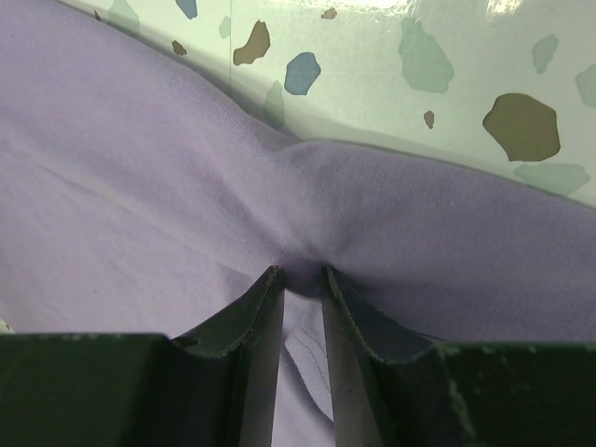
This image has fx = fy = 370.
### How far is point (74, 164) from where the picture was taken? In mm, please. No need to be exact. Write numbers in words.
Two hundred nineteen millimetres

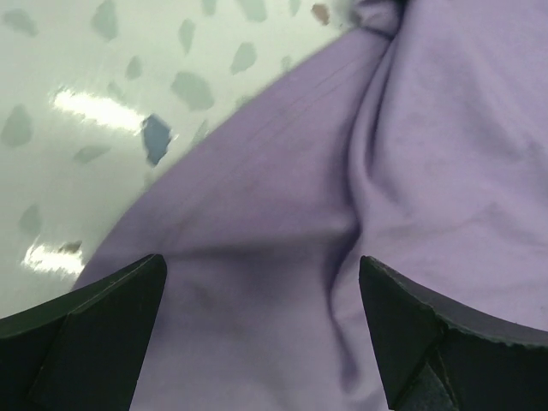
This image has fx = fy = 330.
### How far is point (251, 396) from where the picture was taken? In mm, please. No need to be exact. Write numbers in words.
One hundred seventy-three millimetres

